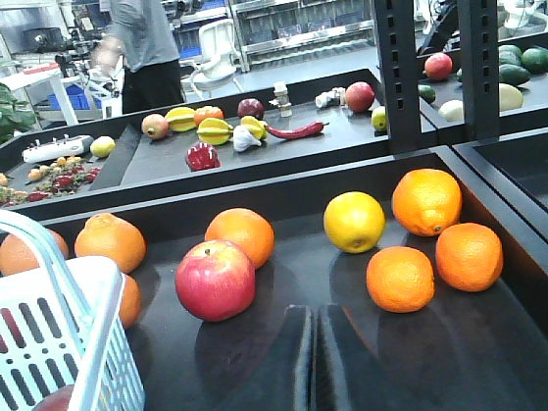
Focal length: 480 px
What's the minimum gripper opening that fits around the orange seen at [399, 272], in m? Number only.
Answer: 0.071
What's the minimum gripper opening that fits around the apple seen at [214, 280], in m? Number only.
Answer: 0.091
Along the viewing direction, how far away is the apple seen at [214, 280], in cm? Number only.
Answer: 55.4
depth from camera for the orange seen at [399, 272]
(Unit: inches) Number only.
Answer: 20.3
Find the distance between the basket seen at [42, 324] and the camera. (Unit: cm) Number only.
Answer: 46.2
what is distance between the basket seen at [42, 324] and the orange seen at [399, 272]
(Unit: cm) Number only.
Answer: 35.5
